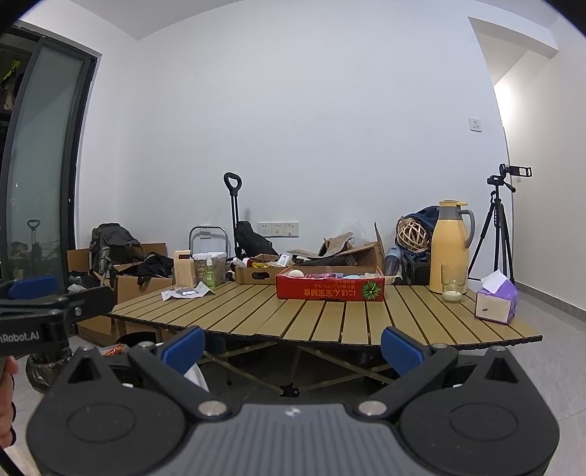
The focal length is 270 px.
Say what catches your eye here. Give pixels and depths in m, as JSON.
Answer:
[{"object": "brown cardboard box", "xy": [258, 274], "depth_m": 1.046}, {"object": "purple tissue box", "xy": [496, 302], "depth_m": 0.507}, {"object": "slatted wooden table", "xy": [330, 322], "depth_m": 0.615}, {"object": "green bottle", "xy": [210, 276], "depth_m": 0.994}, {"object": "tripod", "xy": [498, 227], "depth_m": 1.082}, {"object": "red cardboard box", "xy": [330, 287], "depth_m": 0.789}]

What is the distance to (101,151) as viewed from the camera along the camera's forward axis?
1644 mm

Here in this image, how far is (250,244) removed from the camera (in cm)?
142.8

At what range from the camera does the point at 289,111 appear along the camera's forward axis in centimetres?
151.9

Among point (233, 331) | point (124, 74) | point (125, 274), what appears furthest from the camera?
point (124, 74)

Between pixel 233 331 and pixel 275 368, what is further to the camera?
pixel 275 368

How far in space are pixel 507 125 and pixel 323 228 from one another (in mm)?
1646

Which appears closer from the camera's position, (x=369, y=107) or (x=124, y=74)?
(x=369, y=107)

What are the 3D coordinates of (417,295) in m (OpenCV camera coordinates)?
(0.396, 0.099, 0.812)

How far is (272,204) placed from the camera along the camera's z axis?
1.623 meters

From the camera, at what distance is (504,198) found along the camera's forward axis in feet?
4.198

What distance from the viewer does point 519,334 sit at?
0.423 metres

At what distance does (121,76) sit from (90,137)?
68.7cm

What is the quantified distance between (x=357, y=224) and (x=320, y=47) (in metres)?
1.260

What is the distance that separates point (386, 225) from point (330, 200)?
35.4 cm

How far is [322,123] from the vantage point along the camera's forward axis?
148.9 cm

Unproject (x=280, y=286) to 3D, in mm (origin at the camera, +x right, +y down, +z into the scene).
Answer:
(-43, 65, 824)

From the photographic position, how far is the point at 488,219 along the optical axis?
113.0 cm
